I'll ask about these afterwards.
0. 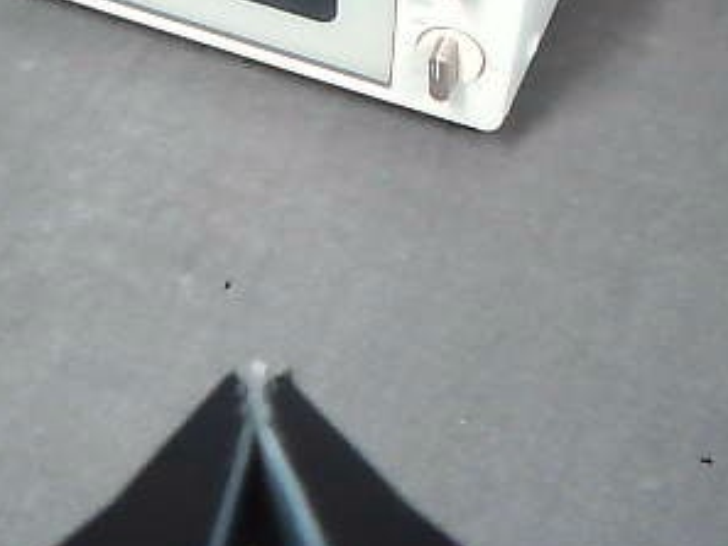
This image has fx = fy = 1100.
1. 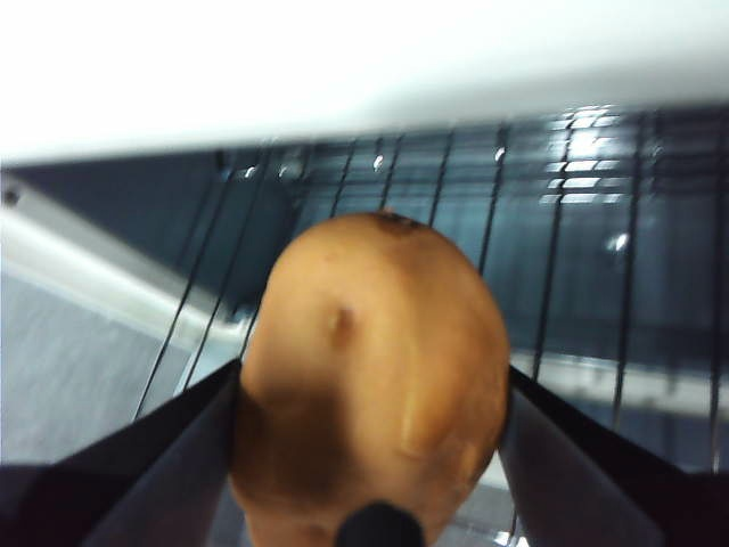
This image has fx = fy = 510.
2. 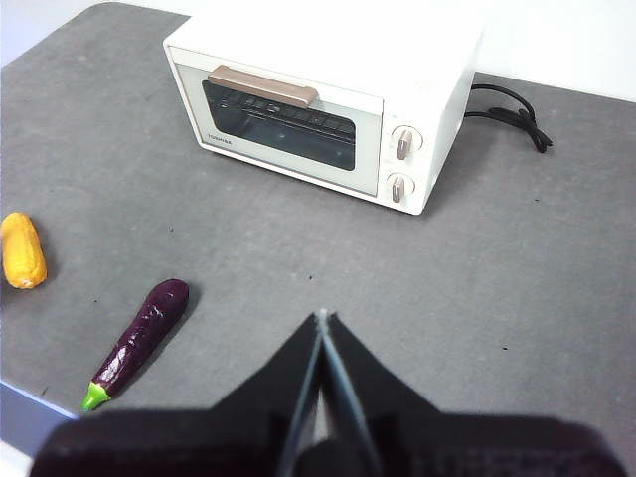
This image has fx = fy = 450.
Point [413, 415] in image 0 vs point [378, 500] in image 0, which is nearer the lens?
That would be point [378, 500] in image 0.
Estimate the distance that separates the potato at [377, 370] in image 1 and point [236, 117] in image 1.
It comes to 49 mm.
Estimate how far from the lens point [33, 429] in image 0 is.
It's 539 mm away.
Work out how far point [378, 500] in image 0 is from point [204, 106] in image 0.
It comes to 573 mm.
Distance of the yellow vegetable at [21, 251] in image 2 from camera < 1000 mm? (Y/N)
Y
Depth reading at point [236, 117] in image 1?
84 mm or so.
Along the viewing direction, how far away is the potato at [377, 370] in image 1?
Approximately 90 mm.
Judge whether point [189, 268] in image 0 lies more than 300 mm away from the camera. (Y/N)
Y
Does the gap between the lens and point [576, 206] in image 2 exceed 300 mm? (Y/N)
Y
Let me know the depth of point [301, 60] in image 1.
Point [301, 60] in image 1 sits about 75 mm away.
